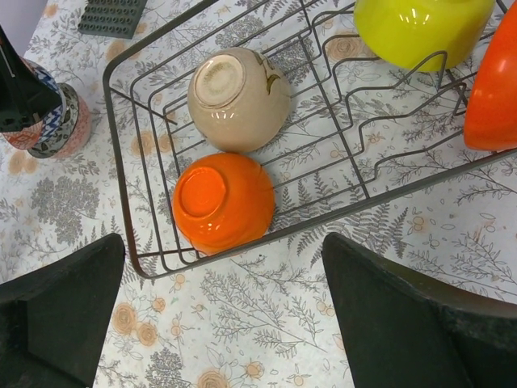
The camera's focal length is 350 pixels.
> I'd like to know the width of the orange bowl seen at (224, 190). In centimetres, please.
About 10.7 centimetres
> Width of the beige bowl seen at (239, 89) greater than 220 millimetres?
No
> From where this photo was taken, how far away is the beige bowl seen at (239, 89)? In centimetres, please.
About 34.0 centimetres
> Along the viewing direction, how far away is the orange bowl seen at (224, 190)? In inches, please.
About 13.2 inches
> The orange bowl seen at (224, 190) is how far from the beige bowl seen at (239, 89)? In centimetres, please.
About 9.9 centimetres
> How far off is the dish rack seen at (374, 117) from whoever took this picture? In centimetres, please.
About 36.5 centimetres
